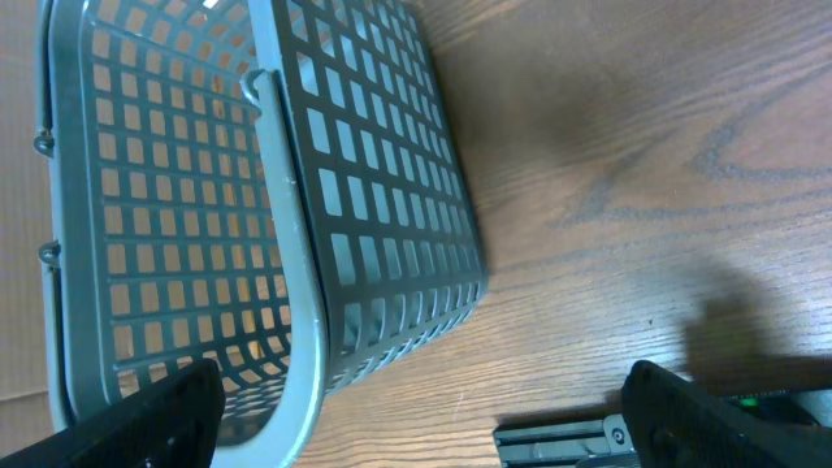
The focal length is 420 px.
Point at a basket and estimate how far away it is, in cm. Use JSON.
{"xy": [235, 143], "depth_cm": 43.6}
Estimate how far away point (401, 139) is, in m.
0.31
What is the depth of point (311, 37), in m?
0.24
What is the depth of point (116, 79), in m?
0.33
